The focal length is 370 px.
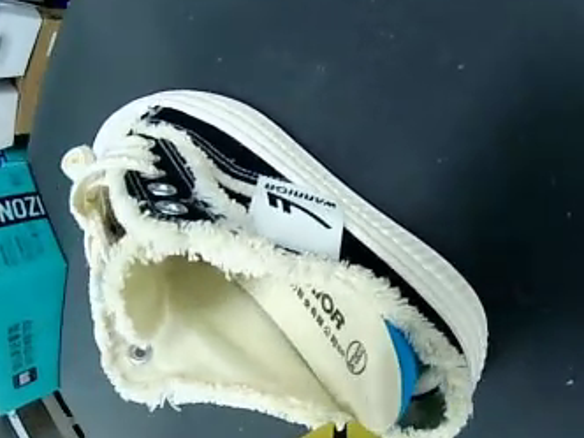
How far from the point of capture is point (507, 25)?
124 millimetres

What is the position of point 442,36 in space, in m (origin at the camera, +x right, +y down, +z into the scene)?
(0.063, -0.085, 0.142)

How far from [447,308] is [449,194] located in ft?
0.169

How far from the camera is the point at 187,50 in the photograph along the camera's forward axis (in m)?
0.235

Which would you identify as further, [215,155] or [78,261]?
[78,261]

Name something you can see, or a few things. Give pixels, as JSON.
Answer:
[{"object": "insole", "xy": [335, 345]}]

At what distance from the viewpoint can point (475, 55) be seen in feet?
0.442

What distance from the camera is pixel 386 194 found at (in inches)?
6.50

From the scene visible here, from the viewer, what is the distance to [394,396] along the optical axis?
105 mm

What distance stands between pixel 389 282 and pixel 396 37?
11.4 centimetres

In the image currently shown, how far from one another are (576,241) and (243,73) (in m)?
0.193

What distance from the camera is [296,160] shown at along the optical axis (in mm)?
170

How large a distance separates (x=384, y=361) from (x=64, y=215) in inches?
16.50

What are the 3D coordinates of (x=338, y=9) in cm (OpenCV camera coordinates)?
(2.0, -11.0, 16.9)

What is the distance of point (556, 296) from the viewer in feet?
0.403

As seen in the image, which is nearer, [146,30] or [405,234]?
[405,234]

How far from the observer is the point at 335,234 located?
0.428ft

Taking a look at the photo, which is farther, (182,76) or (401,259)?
(182,76)
